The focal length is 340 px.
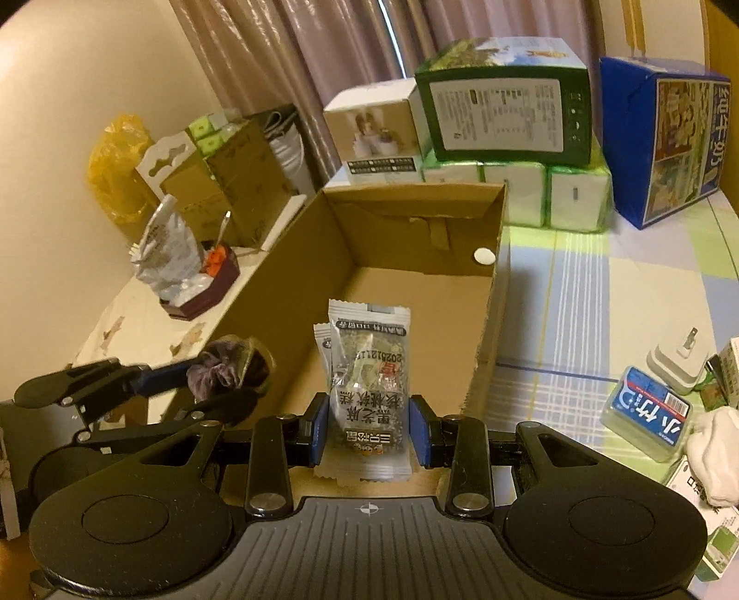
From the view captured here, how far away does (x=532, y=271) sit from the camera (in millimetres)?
383

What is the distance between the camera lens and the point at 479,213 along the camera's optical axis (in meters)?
0.322

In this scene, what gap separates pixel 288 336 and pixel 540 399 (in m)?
0.265

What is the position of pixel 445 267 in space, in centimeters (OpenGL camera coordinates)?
(9.2, 6.3, -40.6)

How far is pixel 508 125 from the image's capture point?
13.09 inches

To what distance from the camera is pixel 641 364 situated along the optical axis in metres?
0.267

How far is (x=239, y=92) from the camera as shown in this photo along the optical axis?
1.474 metres

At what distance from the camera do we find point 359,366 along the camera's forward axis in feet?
0.466

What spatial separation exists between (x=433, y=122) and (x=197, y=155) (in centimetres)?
125.9

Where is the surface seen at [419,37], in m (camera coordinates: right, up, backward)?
(0.195, 1.089, -0.996)

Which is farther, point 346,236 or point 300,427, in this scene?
point 346,236

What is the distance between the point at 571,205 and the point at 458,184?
18.2 cm

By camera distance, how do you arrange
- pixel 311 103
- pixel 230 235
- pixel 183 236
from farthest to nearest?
pixel 311 103
pixel 230 235
pixel 183 236

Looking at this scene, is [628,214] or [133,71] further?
[133,71]

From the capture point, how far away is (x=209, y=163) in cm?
96.3

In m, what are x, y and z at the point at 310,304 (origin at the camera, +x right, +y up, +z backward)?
(-0.067, 0.017, -0.396)

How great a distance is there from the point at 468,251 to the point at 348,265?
0.161 metres

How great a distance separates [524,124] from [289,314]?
1.133 feet

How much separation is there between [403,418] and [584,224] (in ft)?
1.318

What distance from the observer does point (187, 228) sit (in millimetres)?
1040

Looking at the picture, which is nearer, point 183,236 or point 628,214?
point 628,214

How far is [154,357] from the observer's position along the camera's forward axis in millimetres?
957

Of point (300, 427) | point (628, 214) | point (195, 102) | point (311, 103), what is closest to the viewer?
point (300, 427)
